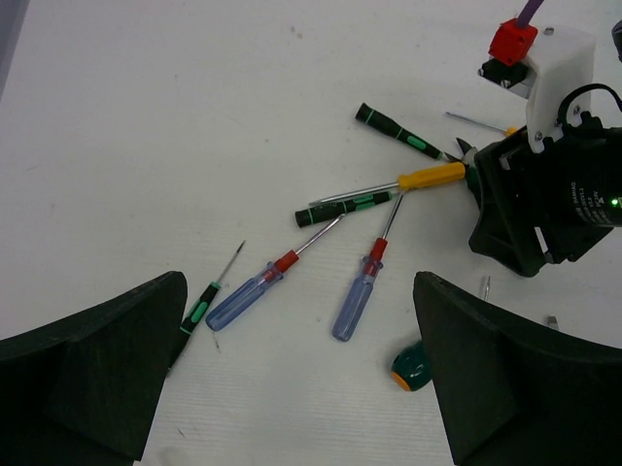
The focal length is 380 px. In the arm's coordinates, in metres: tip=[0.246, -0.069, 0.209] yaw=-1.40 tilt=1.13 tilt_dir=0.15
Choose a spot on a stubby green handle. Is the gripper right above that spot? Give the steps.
Stubby green handle: pixel (410, 366)
Spot straight below the gripper: (299, 310)
Gap right in the picture: about 0.096 m
Gap up in the picture: about -0.050 m
Picture right, in the arm's axes = (cos(yaw), sin(yaw)) = (cos(-1.40), sin(-1.40)) = (0.170, -0.985)
Picture up, in the arm's axes = (-sin(yaw), cos(yaw)) = (0.985, 0.170)
Move = gap right * picture right + gap up * picture up = 0.096 * (0.170, -0.985) + (-0.050) * (0.985, 0.170) = (-0.033, -0.103) m
New position = tip + move = (0.246, -0.069) + (-0.033, -0.103) = (0.213, -0.172) m
Length of the move = sqrt((-0.033)^2 + (-0.103)^2) = 0.108 m
Lined up (within 0.02 m)? 0.108 >= 0.02, so no
